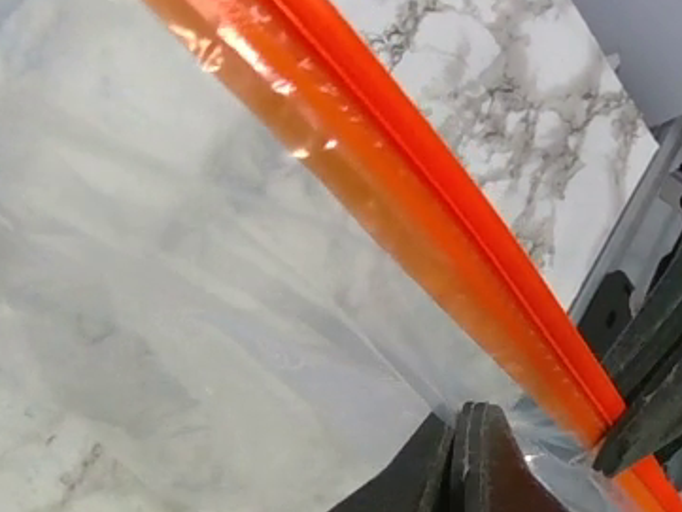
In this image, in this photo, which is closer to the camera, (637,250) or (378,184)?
(378,184)

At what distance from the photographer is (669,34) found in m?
0.650

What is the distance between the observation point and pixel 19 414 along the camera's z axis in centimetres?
31.5

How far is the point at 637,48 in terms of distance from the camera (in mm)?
673

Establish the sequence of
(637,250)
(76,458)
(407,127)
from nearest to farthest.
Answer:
1. (407,127)
2. (76,458)
3. (637,250)

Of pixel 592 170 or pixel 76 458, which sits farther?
pixel 592 170

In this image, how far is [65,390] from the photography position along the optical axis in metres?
0.327

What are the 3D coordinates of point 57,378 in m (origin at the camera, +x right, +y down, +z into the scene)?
(-0.103, 0.047, 0.327)

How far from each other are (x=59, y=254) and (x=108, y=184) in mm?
37

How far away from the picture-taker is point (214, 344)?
14.48 inches

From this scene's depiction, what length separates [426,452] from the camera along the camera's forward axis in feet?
0.372

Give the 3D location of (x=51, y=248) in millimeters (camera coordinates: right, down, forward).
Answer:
(-108, -2, 340)

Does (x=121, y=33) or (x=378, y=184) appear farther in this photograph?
(x=121, y=33)

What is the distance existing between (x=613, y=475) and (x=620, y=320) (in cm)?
40.7

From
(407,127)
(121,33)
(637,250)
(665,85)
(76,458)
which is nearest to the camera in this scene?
(407,127)

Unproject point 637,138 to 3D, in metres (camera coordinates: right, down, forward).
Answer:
(0.241, -0.096, 0.643)

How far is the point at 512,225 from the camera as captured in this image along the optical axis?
515 mm

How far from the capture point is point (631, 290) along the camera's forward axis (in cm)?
56.6

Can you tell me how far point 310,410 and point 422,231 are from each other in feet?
0.901

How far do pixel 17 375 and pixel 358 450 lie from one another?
154 mm

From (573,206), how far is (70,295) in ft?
1.146

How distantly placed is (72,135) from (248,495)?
0.539 feet

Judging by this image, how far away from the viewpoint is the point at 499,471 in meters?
0.102
